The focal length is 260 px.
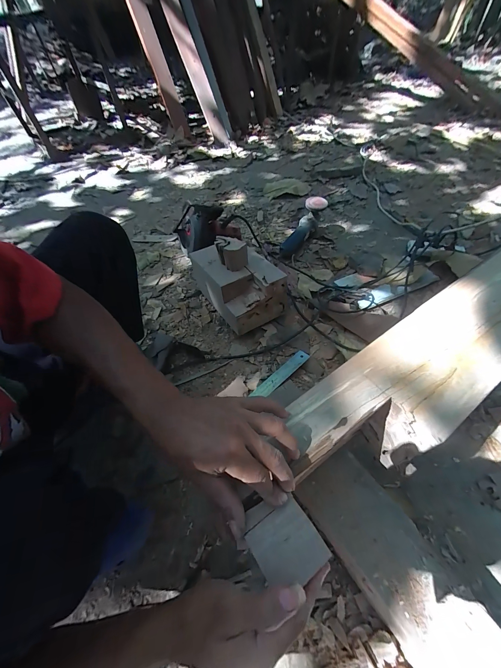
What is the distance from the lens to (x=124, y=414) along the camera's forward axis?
66.6 cm

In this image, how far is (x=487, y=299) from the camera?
41.4cm

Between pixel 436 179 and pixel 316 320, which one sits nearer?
pixel 316 320

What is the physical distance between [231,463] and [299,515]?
9.8 cm

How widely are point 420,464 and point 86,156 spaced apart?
86.54 inches

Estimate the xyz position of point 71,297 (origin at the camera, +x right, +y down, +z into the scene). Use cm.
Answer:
(-22.2, -4.5, 32.3)

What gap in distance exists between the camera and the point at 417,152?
1.471 m

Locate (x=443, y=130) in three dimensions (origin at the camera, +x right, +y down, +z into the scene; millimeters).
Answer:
(1205, -1271, 1626)

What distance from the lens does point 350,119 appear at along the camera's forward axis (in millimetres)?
1862

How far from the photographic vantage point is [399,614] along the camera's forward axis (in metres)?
0.336

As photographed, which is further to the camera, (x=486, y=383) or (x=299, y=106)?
(x=299, y=106)

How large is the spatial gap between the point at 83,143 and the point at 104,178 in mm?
579

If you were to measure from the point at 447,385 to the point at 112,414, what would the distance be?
2.306 ft

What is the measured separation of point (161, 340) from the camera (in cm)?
76.0

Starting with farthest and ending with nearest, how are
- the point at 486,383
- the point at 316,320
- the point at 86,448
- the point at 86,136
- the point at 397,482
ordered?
the point at 86,136 > the point at 316,320 > the point at 86,448 > the point at 397,482 > the point at 486,383

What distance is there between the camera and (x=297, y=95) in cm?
212.1

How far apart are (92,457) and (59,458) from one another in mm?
70

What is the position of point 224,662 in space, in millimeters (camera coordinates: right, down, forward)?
(-21, 262, 207)

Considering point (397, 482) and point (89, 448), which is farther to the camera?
point (89, 448)

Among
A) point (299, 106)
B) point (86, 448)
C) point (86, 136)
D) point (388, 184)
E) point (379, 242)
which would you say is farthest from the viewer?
point (299, 106)

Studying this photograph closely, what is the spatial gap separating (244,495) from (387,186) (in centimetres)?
145.0

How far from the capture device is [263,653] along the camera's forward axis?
20.6 cm

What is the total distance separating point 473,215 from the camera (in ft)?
3.621
